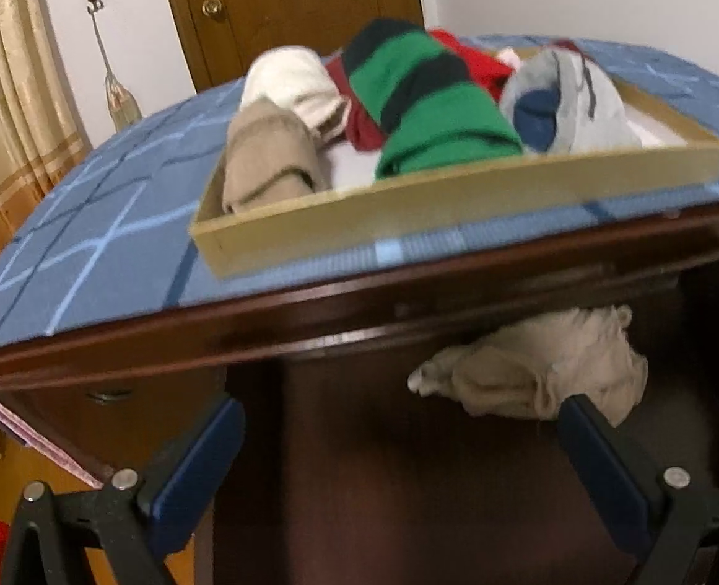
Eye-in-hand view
Is pixel (268, 397) more than 10 cm from where the picture was taken? Write 1 for yes and 0 for no.
=> 1
Pixel (558, 448): less than 50 cm from camera? Write 1 for yes and 0 for no.
=> 1
Pixel (183, 92) vs pixel (336, 73): is the first one nearer the camera? Write 1 for yes and 0 for no.
=> 0
